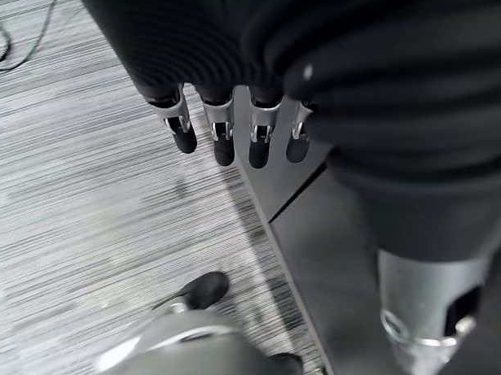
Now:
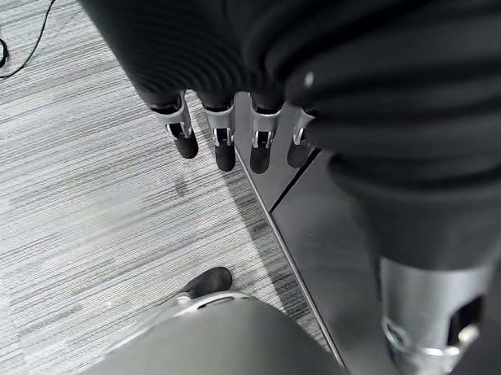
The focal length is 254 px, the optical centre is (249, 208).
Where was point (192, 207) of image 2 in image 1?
[192, 210]
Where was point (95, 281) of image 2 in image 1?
[91, 280]
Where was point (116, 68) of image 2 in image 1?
[119, 66]
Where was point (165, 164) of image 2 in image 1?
[166, 165]
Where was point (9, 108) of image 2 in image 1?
[10, 101]
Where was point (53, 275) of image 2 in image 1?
[49, 271]
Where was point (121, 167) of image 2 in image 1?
[122, 166]
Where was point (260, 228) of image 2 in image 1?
[259, 235]
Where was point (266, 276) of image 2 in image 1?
[264, 282]
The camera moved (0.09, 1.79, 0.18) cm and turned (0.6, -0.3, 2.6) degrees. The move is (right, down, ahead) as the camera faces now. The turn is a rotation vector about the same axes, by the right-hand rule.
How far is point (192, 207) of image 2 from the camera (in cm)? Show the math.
Match in image 1: (192, 210)
Lens distortion: small
Corrected for the turn = (192, 210) rotated by (-0.6, 0.3, -2.6) degrees = (194, 215)
Shift in y = 215 − 207 = 8 px, too small to triangulate
Depth ≈ 62.5 cm
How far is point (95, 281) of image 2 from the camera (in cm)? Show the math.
Match in image 1: (91, 280)
Lens distortion: small
Corrected for the turn = (91, 280) rotated by (-0.6, 0.3, -2.6) degrees = (96, 290)
Shift in y = 290 − 281 = 9 px, too small to triangulate
Depth ≈ 55.5 cm
